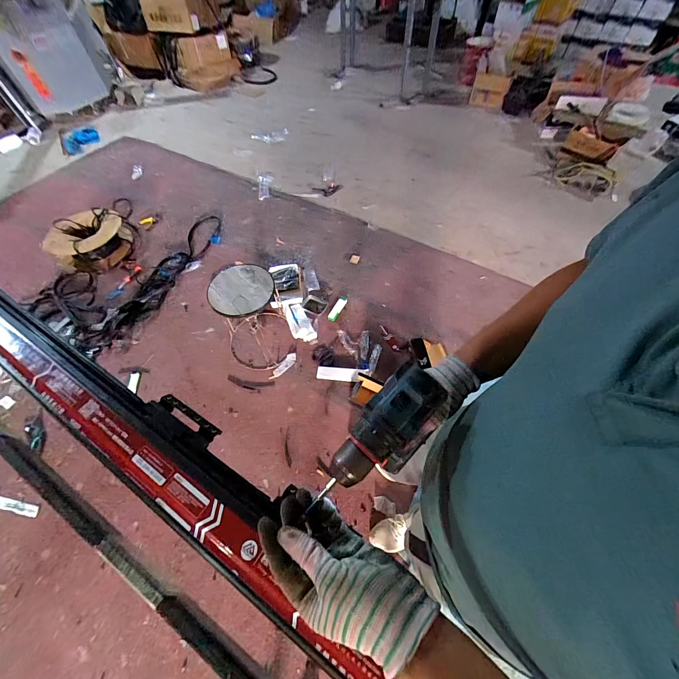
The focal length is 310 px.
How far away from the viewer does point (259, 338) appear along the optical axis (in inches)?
68.69

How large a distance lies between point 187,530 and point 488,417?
42.4 cm

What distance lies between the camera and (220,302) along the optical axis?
4.381 feet

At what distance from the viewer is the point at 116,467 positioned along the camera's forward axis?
471 millimetres

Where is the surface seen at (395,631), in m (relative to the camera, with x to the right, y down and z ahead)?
(0.043, 0.225, 0.237)

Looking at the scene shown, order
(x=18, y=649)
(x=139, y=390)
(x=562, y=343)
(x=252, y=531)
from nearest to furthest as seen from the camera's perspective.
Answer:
(x=562, y=343), (x=252, y=531), (x=18, y=649), (x=139, y=390)

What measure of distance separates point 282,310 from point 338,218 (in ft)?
3.588

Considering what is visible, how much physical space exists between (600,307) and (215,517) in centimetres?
49.4

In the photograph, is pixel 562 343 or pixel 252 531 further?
pixel 252 531

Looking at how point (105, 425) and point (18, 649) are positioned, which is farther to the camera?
point (18, 649)

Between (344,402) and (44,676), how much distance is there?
1460mm

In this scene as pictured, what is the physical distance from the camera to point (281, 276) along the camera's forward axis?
2042mm

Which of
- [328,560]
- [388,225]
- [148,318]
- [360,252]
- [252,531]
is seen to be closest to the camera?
[328,560]

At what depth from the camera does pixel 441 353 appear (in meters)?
1.640

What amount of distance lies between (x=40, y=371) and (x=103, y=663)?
1.220 meters

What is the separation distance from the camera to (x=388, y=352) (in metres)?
1.727

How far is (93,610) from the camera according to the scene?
1.132 m

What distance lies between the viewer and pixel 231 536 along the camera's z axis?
41.7 centimetres

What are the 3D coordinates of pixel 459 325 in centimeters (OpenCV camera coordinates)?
(70.1, -8.4, 180.8)

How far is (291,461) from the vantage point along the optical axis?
140.4 centimetres

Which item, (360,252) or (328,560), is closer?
(328,560)

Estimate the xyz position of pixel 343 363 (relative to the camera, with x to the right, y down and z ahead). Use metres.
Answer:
(0.021, 0.137, 1.724)

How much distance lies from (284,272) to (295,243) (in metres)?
0.388
